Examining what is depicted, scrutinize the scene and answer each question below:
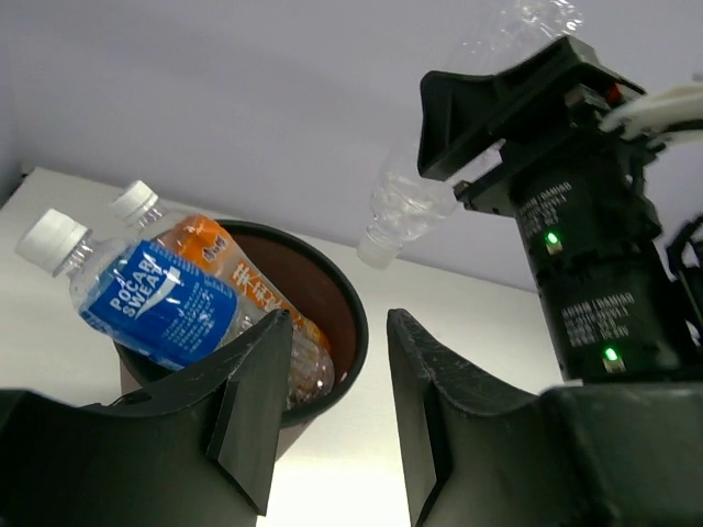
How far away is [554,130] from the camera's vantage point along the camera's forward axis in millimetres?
193

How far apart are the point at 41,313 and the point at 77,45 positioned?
354 millimetres

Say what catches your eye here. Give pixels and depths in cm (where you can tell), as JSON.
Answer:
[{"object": "orange white-capped bottle", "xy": [209, 247], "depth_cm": 30.6}, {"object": "blue-labelled clear bottle", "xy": [154, 302]}]

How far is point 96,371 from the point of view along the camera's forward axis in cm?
48.7

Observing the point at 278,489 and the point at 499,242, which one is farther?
the point at 499,242

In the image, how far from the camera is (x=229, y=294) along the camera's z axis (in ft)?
0.88

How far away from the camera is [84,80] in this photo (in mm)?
595

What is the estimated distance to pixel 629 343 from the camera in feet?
0.58

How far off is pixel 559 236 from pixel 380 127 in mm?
533

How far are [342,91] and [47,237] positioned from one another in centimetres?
50.9

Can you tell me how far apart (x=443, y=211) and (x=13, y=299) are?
51.9 centimetres

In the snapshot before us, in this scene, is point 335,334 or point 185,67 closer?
point 335,334

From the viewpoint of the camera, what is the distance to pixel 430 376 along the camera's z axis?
8.5 cm

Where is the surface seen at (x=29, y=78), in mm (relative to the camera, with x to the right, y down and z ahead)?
(-448, -263, 585)

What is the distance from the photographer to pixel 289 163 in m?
0.71

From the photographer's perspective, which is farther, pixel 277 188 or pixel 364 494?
pixel 277 188

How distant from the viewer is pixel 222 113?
2.121 ft

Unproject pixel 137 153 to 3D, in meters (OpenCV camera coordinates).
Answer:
(-0.345, -0.185, 0.677)
